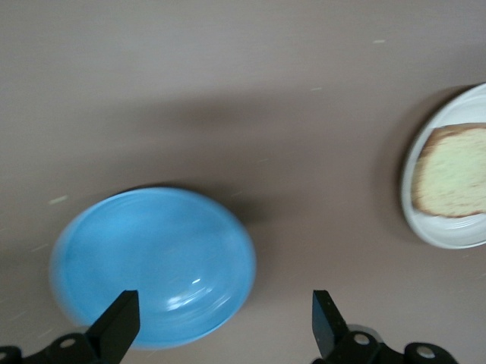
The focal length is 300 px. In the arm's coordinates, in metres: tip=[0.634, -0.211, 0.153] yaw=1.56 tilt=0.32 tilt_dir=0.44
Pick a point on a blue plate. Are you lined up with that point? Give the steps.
Blue plate: pixel (169, 244)
Where the gripper would land: (213, 187)
Offset right in the image ≈ -0.051 m
Offset up in the image ≈ -0.061 m
Image right, in the arm's axes = (cos(yaw), sin(yaw)) = (cos(1.56), sin(1.56)) = (0.011, 1.000)
Image up, in the arm's axes = (-sin(yaw), cos(yaw)) = (-1.000, 0.011)
Move = offset right × image right + offset up × image up = -0.051 × (0.011, 1.000) + (-0.061) × (-1.000, 0.011) = (0.060, -0.052) m
Goal = tip + move = (0.634, -0.211) + (0.060, -0.052) = (0.694, -0.263) m
Length of the move = √(0.060² + (-0.052)²) = 0.079 m
Lined up (within 0.02 m)? 0.079 ≥ 0.02, so no
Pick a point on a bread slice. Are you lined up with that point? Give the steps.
Bread slice: pixel (449, 174)
Where the gripper would land: (213, 187)
Offset right in the image ≈ 0.277 m
Offset up in the image ≈ 0.000 m
Image right, in the arm's axes = (cos(yaw), sin(yaw)) = (cos(1.56), sin(1.56)) = (0.011, 1.000)
Image up, in the arm's axes = (-sin(yaw), cos(yaw)) = (-1.000, 0.011)
Move = offset right × image right + offset up × image up = 0.277 × (0.011, 1.000) + 0.000 × (-1.000, 0.011) = (0.003, 0.277) m
Goal = tip + move = (0.634, -0.211) + (0.003, 0.277) = (0.637, 0.066) m
Length of the move = √(0.003² + 0.277²) = 0.277 m
Lined up (within 0.02 m)? 0.277 ≥ 0.02, so no
